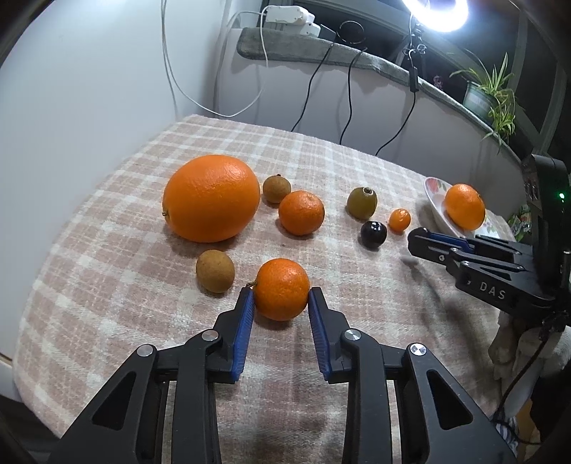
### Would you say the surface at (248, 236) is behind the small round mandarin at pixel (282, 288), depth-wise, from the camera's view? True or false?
True

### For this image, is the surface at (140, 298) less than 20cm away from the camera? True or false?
True

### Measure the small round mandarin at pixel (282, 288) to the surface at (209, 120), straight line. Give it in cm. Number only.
33.4

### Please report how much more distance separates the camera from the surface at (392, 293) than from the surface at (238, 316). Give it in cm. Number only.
6.7

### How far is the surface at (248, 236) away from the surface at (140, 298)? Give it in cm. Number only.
9.5

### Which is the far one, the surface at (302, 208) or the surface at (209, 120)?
surface at (209, 120)

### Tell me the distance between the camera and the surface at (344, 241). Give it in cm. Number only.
19.1

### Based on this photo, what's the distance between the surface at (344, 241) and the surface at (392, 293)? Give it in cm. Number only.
6.3

